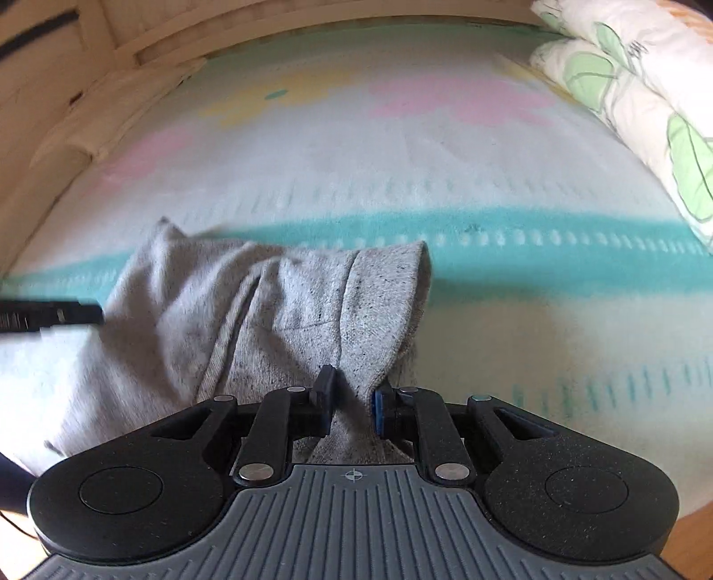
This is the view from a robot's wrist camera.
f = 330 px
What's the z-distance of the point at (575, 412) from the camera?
210 mm

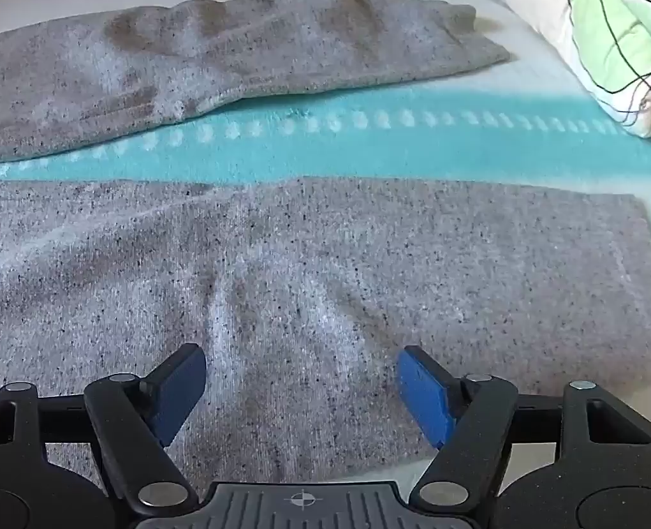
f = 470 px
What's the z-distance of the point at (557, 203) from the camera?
280 mm

